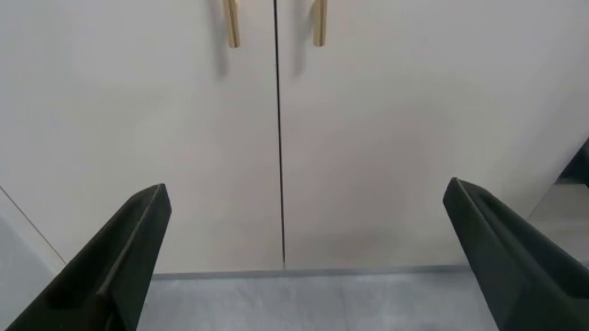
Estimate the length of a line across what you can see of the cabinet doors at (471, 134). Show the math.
Real span ≈ 39.1 cm
Opposite edges: (281, 134), (588, 134)
Span in pixels = 588 - 281 = 307 px
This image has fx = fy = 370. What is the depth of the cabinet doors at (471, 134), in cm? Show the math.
Distance = focal length × real span / span in pixels = 370 × 39.1 / 307 = 47.1 cm
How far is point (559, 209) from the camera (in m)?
0.575
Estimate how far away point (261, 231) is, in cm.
58.5
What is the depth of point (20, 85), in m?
0.383
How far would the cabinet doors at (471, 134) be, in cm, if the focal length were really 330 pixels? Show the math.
Distance = focal length × real span / span in pixels = 330 × 39.1 / 307 = 42.0 cm
